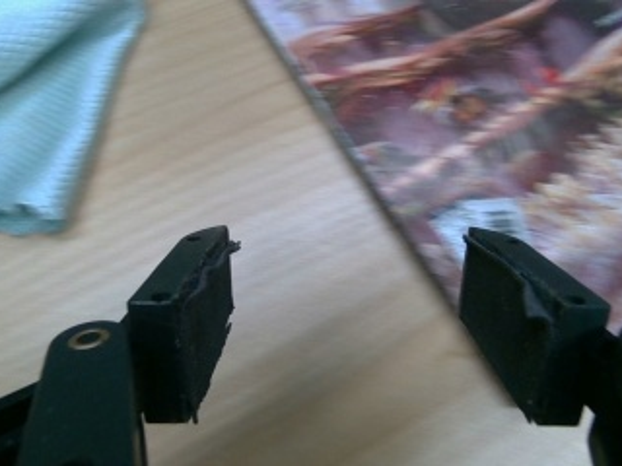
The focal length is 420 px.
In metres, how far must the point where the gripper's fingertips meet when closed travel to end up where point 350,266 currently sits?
0.031

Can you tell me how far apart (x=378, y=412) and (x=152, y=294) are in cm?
8.2

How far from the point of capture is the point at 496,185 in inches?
6.24

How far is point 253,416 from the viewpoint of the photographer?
12.2 centimetres

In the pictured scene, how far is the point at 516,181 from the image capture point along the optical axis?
0.522 feet

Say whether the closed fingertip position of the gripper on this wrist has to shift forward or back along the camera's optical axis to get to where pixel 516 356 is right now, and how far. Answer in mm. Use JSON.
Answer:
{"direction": "back", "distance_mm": 31}

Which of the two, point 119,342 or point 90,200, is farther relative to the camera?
point 90,200

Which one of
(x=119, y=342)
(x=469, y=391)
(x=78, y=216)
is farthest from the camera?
(x=78, y=216)

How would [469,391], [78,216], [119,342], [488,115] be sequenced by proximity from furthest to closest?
1. [488,115]
2. [78,216]
3. [469,391]
4. [119,342]

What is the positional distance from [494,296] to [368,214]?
6.9 centimetres

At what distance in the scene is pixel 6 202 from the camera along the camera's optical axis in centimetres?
14.1

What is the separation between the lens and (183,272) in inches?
3.07

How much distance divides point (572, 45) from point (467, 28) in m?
0.048

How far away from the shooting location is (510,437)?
0.121 meters

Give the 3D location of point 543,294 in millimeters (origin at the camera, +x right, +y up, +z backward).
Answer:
(41, -11, -75)

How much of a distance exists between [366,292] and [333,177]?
0.046 m

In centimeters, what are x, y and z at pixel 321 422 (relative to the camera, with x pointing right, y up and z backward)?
(0.3, -5.5, -12.2)

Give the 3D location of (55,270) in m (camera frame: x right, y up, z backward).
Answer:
(-0.086, -0.013, -0.140)

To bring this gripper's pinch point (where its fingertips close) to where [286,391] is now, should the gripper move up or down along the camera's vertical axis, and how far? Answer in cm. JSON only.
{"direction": "down", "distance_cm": 4.1}

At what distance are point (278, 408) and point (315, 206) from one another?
0.069m

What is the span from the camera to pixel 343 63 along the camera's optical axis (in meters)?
0.184

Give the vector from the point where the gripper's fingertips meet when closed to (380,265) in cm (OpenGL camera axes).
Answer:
(1.4, -0.4, -3.1)

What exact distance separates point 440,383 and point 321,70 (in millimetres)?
133

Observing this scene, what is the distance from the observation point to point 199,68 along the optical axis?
0.594 ft

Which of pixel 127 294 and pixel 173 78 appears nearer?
pixel 127 294

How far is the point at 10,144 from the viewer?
0.523ft

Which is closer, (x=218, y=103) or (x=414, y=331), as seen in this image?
(x=414, y=331)
